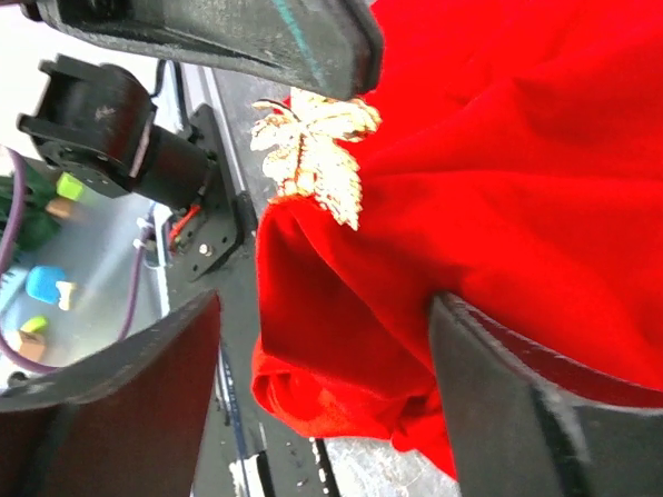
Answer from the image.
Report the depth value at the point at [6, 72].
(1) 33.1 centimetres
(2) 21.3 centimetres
1
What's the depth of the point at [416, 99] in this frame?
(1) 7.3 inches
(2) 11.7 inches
2
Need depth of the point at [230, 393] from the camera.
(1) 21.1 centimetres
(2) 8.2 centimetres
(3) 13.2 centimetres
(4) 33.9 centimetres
4
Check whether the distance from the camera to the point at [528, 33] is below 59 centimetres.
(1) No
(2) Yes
2
